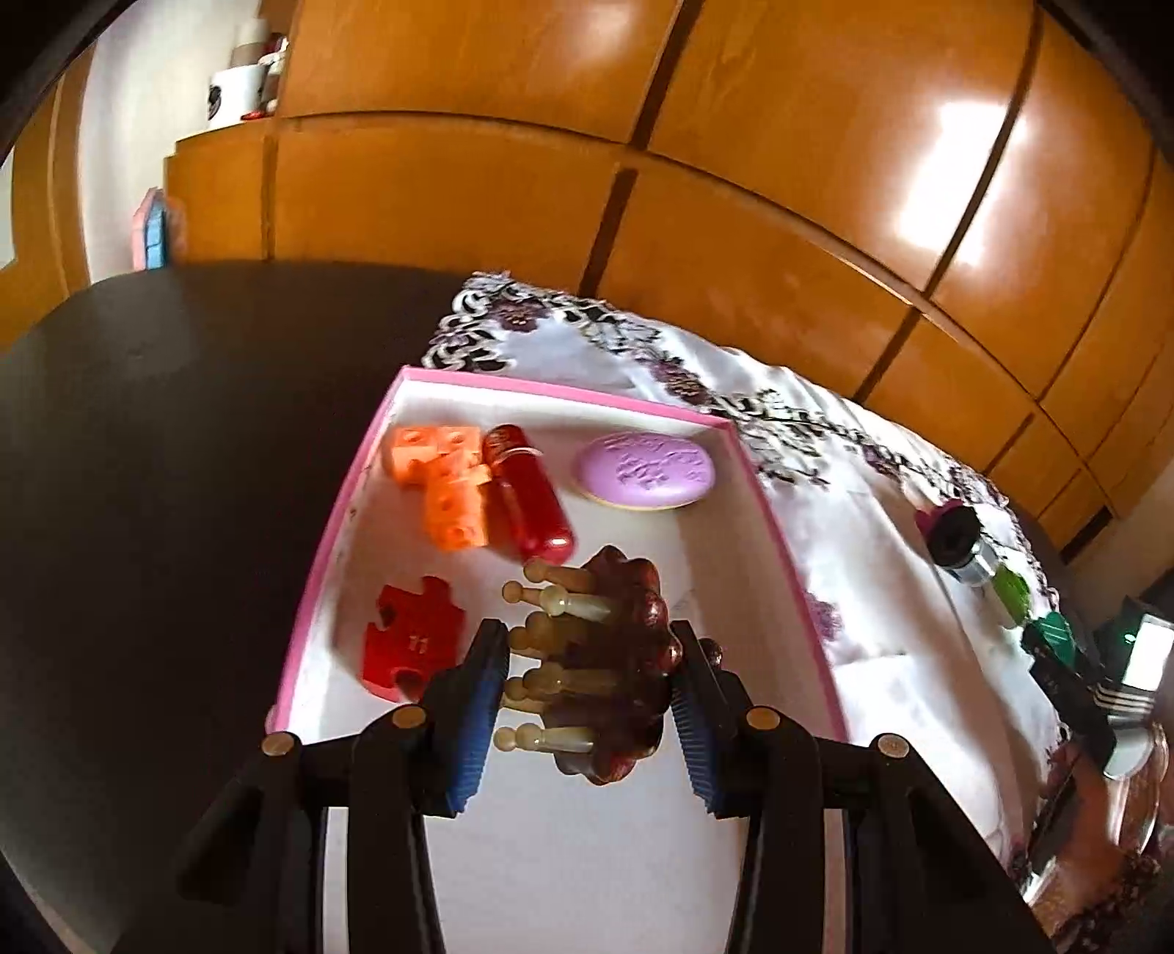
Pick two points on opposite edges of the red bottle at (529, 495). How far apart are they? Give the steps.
Real size ≈ 2.2 cm
Edges: (503, 505), (553, 486)
Size in the image = sqrt((553 - 503)^2 + (505 - 486)^2) = 53 px
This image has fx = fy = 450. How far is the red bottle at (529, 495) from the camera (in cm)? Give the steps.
Depth = focal length * real size / size in the image = 450 * 2.2 / 53 = 18.7 cm
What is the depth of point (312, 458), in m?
0.197
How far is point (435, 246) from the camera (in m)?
0.388
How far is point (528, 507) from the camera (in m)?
0.181
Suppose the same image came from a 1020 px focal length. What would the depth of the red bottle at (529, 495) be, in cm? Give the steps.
Depth = focal length * real size / size in the image = 1020 * 2.2 / 53 = 42.3 cm
